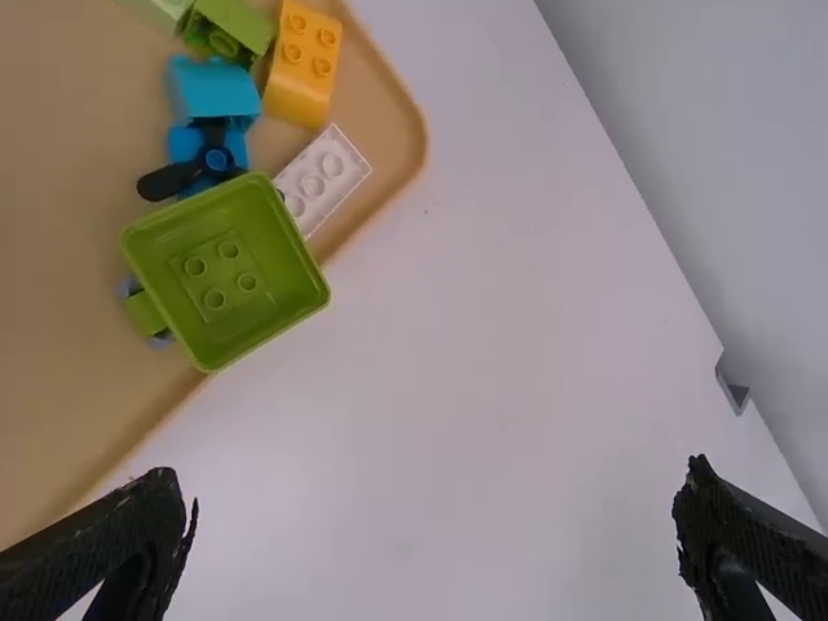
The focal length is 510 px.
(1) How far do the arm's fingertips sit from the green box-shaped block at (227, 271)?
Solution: Around 167 millimetres
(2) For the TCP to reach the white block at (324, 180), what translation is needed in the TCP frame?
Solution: Left 54 millimetres, up 20 millimetres, forward 199 millimetres
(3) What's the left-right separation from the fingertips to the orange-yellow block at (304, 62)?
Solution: Left 61 millimetres
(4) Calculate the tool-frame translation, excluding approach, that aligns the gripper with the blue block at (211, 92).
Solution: Left 94 millimetres, up 64 millimetres
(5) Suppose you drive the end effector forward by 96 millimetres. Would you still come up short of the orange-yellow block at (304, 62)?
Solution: Yes
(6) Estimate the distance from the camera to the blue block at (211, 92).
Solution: Around 220 millimetres
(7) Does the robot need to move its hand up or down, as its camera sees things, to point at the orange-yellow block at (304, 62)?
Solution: Up
